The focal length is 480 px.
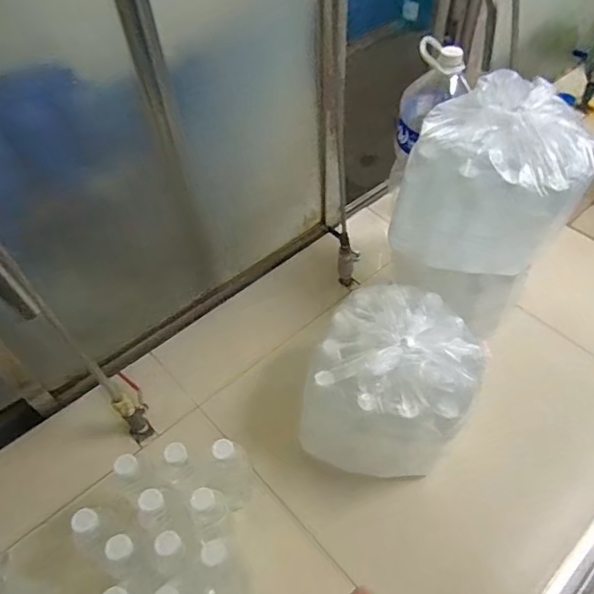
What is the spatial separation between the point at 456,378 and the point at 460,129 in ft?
1.141

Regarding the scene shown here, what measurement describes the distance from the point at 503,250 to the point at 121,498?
66.1 centimetres

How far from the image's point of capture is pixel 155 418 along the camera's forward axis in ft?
2.733

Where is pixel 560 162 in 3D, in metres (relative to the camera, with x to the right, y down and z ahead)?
(0.359, -0.181, 0.652)

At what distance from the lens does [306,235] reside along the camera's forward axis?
3.605ft

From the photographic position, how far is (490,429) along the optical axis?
35.90 inches

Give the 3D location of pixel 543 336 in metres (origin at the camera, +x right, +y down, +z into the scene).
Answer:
(0.483, 0.077, 0.917)

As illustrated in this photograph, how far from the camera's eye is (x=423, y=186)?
2.375 feet

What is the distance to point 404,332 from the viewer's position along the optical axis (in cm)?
67.5

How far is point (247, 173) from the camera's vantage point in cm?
96.4

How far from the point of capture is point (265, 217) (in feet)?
3.388

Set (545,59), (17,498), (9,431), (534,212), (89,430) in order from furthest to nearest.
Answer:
(545,59) → (9,431) → (89,430) → (17,498) → (534,212)

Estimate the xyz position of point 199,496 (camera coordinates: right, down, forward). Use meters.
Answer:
(-0.118, 0.243, 0.572)

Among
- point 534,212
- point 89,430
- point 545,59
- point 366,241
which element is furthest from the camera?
point 545,59

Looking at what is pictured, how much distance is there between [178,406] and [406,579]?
525mm

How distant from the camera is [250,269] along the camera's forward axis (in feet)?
3.472

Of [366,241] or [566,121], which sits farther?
[366,241]

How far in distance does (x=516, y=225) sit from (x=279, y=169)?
49.4 cm

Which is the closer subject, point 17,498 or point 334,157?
point 17,498

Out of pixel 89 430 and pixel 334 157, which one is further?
pixel 334 157

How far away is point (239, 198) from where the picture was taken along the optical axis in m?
0.976

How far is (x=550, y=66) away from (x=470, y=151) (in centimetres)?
135.5

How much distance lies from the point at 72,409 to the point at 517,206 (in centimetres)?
78.2
